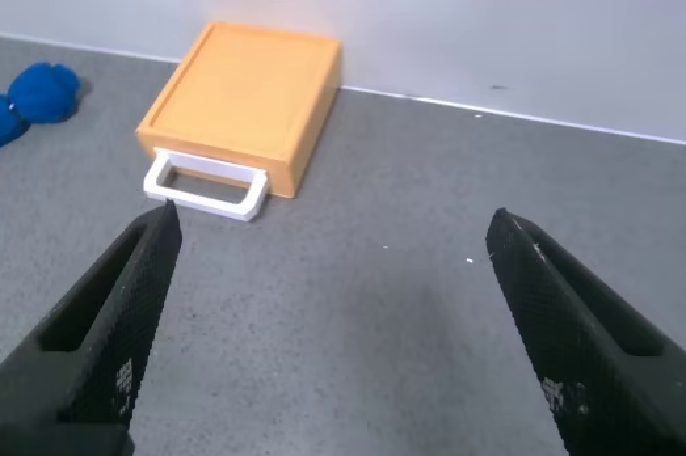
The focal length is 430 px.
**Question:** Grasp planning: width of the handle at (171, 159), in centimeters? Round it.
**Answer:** About 6cm.

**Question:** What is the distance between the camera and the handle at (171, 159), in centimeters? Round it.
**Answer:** About 53cm.

